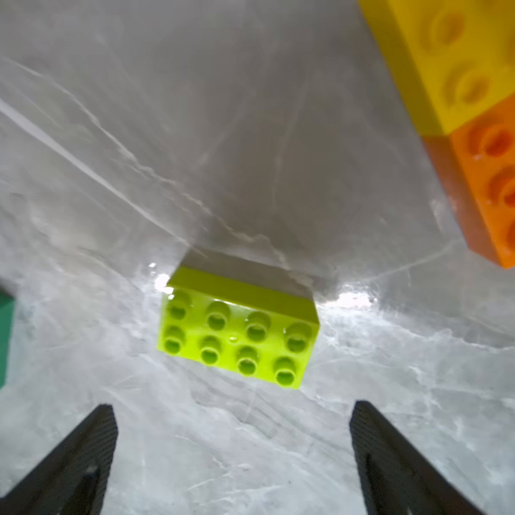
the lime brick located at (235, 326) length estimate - 0.06m.
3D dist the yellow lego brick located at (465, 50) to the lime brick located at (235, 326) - 0.11m.
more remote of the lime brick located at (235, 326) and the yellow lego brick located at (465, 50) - The lime brick.
